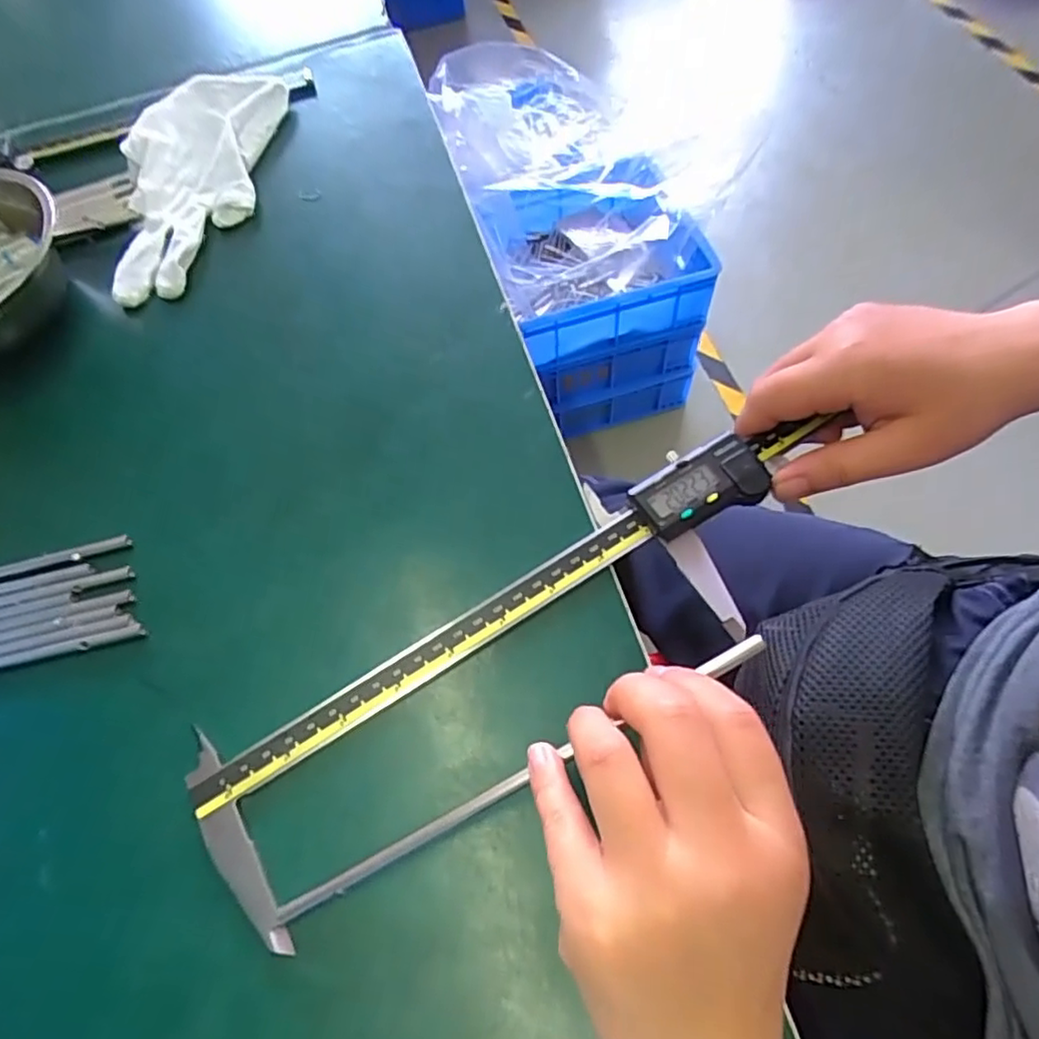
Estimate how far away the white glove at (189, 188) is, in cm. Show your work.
Opposite edges: (220, 75), (141, 305)
Real size ≈ 15.0 cm
Apparent size = √((220 - 141)² + (305 - 75)²) = 243 px
Focal length ≈ 650 px
Distance = focal length × real size / apparent size = 650 × 15.0 / 243 = 40.1 cm
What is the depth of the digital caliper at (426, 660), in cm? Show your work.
Opposite edges: (214, 868), (828, 416)
Real size ≈ 31.9 cm
Apparent size = √((828 - 214)² + (868 - 416)²) = 762 px
Distance = focal length × real size / apparent size = 650 × 31.9 / 762 = 27.2 cm
